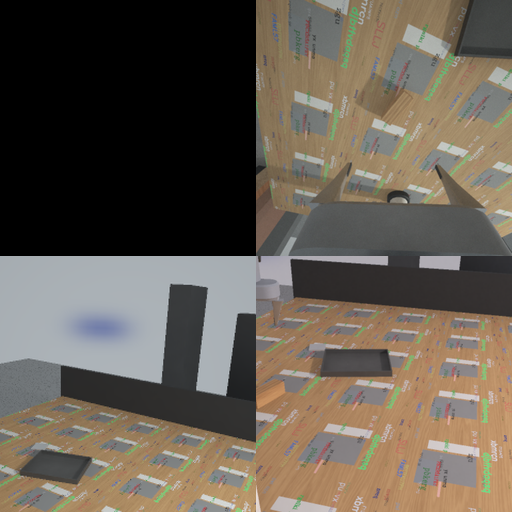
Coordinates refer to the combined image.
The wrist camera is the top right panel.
Give me the range from the camera to the block at column 397, row 107. In mm, please. Answer in a sentence.
Answer: The camera is 261 mm from the block at column 397, row 107.
Give the depth of the point at column 495, row 65 relative to the camera. In mm, please. Answer in a sentence.
Answer: That's 244 mm.
Which is nearer in depth, the point at column 284, row 189 or the point at column 442, row 24? Tell me briefly.
Answer: the point at column 442, row 24
The point at column 372, row 128 — depth in mm? Answer in a sentence.
Answer: Its depth is about 326 mm.
